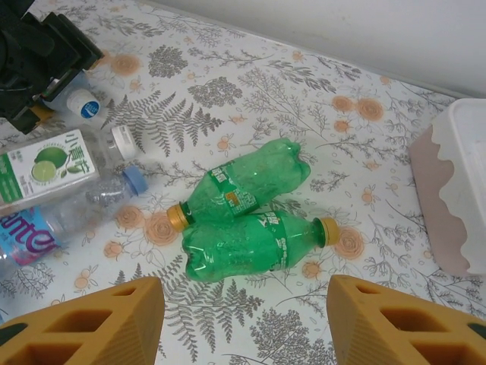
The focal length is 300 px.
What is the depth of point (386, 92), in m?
0.45
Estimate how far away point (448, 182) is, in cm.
32.1
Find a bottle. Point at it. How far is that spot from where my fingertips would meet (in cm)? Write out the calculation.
Where the fingertips would meet: pixel (245, 291), depth ≈ 9.4 cm
Bottle: pixel (233, 189), depth ≈ 30.6 cm
Forward = object depth - fingertip depth = 30.6 - 9.4 = 21.2 cm
Right of the fingertips ≈ -1.1 cm
Down from the fingertips ≈ -2.6 cm
Distance = sqrt(forward^2 + right^2 + down^2) = sqrt(21.2^2 + (-1.1)^2 + (-2.6)^2) = 21.4 cm
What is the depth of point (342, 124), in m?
0.42
